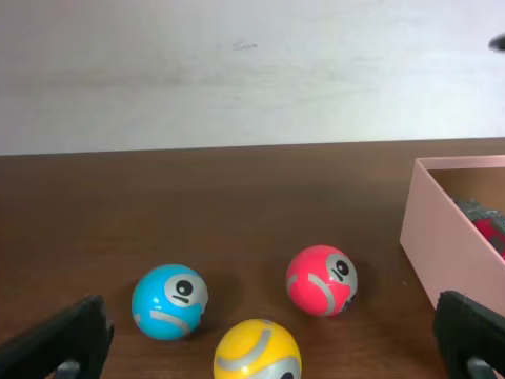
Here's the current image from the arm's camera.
**For a student exercise: find the displacement, in the gripper frame, from the fingertips to the yellow ball at 257,354. Give it in centimeters. No need to be exact.**
Left by 1 centimetre, then down by 11 centimetres, then forward by 7 centimetres.

**Along the approach vector, what's the offset from the TCP to the blue ball at 170,298? Give it in centimeters. No need to be exact.**
Around 12 centimetres.

**Is the blue ball at 170,298 positioned to the left or right of the gripper in this frame?**
Left.

